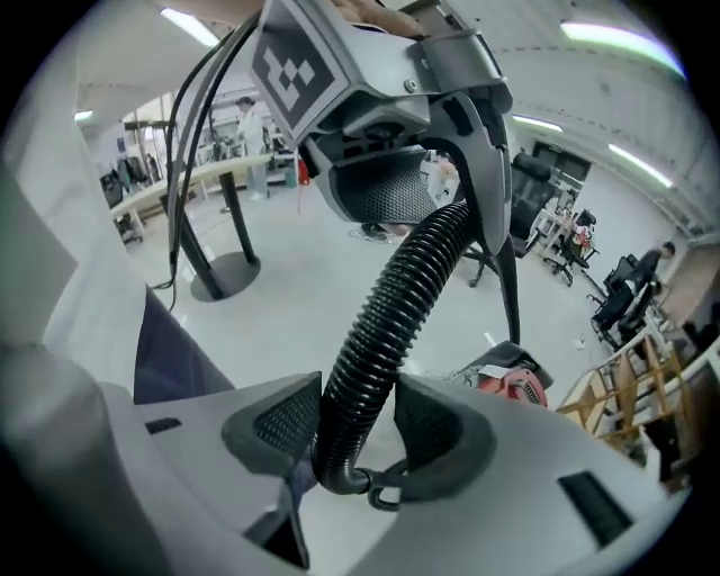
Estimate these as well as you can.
depth of the surface at x=311, y=214:
1.9 meters
nearer item, the surface at x=405, y=320 vs the surface at x=262, y=147:
the surface at x=405, y=320
camera range to the surface at x=478, y=313:
1.1 meters
the surface at x=226, y=304 depth (from camera):
0.9 meters
